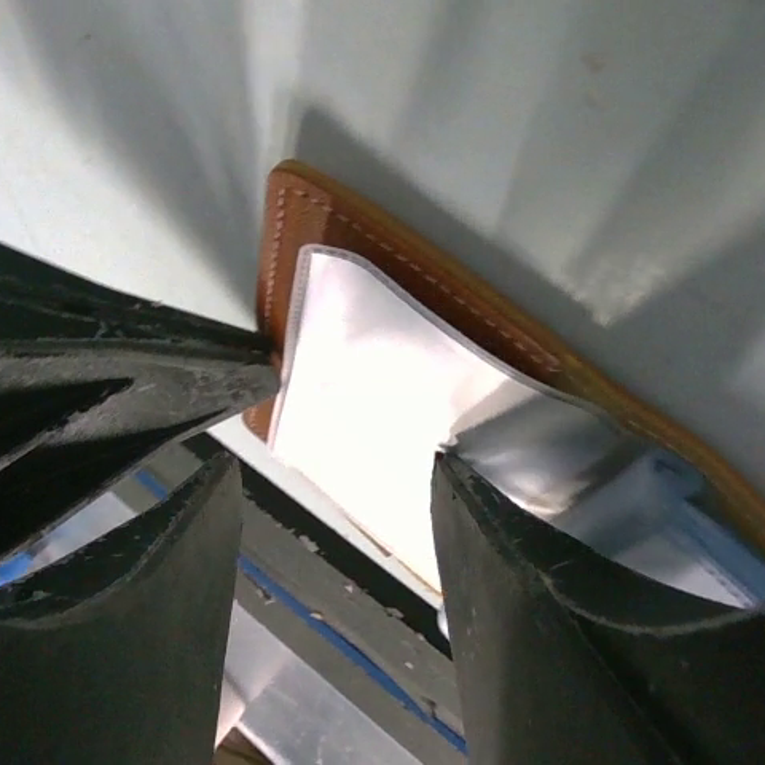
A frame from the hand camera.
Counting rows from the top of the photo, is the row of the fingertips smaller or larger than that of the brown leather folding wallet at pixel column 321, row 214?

The row number is larger for the fingertips.

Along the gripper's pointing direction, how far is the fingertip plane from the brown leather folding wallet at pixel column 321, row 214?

That'd be 1.7 cm.

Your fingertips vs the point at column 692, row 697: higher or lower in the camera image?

In the camera image, the fingertips appear higher than the point at column 692, row 697.

